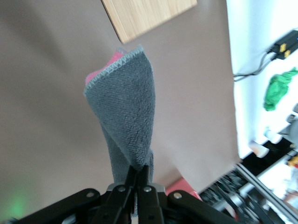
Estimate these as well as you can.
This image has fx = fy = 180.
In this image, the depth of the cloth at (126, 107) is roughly 131 millimetres.
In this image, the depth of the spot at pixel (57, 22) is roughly 394 millimetres.
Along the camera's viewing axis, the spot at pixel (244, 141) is 1064 millimetres out.
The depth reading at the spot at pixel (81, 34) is 426 millimetres.
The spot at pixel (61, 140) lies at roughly 545 millimetres from the camera.
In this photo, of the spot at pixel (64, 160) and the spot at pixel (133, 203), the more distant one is the spot at pixel (64, 160).
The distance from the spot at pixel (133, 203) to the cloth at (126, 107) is 69 millimetres.
